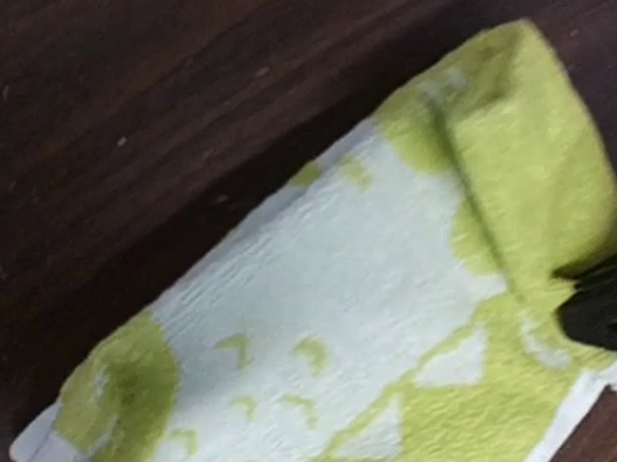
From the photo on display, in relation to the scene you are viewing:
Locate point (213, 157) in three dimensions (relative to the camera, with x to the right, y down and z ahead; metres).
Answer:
(-0.025, -0.019, 0.153)

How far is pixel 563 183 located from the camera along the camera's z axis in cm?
15.8

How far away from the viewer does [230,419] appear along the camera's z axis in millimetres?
142

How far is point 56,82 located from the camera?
0.140m

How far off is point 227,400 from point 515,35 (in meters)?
0.123

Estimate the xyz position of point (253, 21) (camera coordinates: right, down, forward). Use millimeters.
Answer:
(-16, -57, 155)

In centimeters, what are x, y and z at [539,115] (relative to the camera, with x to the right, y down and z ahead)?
(6.2, -3.1, 14.7)

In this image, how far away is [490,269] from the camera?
0.165m

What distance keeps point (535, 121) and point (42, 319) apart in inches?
5.50

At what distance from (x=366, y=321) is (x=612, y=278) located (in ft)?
0.246

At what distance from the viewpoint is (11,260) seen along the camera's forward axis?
0.453 ft

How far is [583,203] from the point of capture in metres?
0.162

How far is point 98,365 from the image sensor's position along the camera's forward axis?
126 mm

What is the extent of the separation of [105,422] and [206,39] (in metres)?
0.101

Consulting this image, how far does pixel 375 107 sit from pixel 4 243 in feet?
0.357

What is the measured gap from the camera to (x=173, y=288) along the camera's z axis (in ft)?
0.450

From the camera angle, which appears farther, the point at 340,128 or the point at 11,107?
the point at 340,128

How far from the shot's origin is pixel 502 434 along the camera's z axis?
0.543ft

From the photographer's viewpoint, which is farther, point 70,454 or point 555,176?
point 555,176

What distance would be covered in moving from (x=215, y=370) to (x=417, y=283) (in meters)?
0.059

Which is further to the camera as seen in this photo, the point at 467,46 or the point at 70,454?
the point at 467,46
